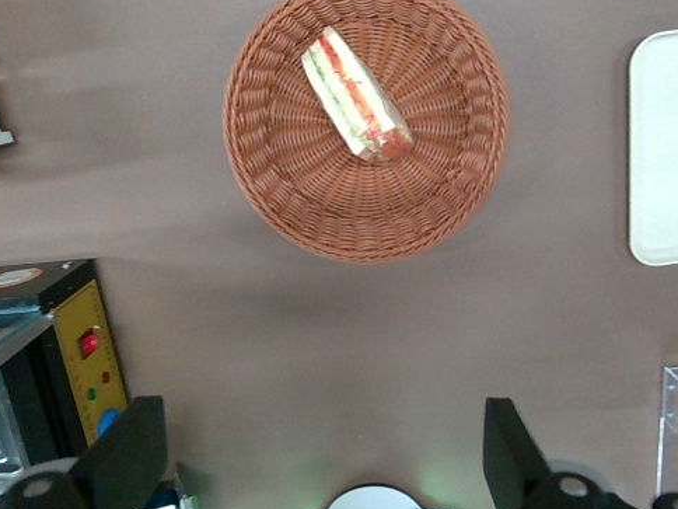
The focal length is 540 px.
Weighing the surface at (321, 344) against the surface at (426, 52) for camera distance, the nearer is the surface at (426, 52).
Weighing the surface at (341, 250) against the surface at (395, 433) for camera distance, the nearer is the surface at (341, 250).
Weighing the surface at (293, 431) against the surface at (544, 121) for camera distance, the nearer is the surface at (544, 121).
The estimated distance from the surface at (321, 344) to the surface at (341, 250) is 6 inches.
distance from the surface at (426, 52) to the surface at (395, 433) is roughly 19 inches
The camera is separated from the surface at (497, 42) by 22 inches.
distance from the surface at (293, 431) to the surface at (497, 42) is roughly 21 inches
